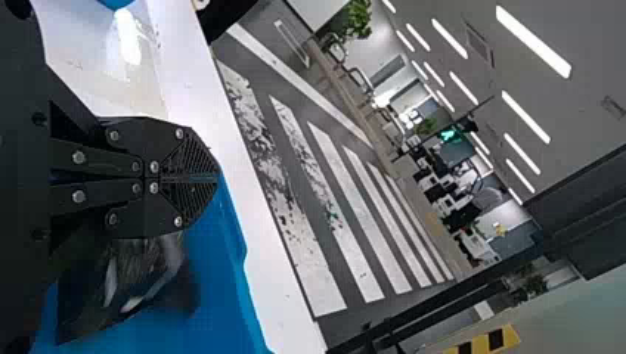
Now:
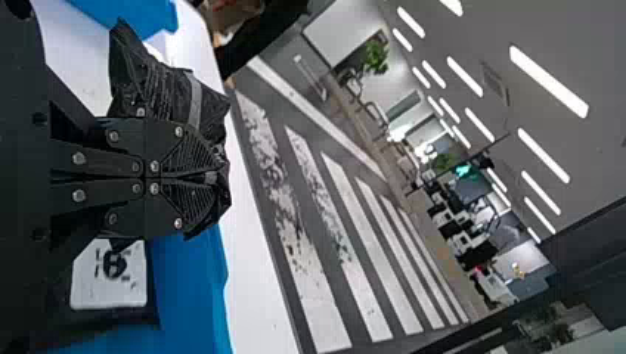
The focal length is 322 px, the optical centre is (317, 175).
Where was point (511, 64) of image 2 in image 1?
[497, 24]
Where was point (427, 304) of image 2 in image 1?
[415, 265]
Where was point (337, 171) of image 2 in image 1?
[324, 140]
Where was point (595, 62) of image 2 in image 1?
[580, 20]
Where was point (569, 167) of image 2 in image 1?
[549, 128]
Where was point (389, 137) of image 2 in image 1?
[373, 104]
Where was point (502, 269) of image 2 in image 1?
[484, 228]
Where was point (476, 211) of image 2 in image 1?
[460, 174]
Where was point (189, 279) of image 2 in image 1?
[208, 257]
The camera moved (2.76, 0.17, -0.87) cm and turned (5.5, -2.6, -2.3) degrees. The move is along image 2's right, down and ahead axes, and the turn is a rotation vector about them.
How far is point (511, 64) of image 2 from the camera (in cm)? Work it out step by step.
Match in image 1: (497, 24)
Lens distortion: small
Without the rotation = (497, 24) rotated by (-5.5, 2.6, 2.3) degrees = (515, 64)
Disparity in x = 515 - 511 = 4 px, too small to triangulate
Depth ~ 402.6 cm
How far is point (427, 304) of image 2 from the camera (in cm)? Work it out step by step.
Match in image 1: (415, 265)
Lens distortion: small
Without the rotation = (415, 265) rotated by (-5.5, 2.6, 2.3) degrees = (430, 305)
Disparity in x = 430 - 427 = 3 px, too small to triangulate
Depth ~ 376.4 cm
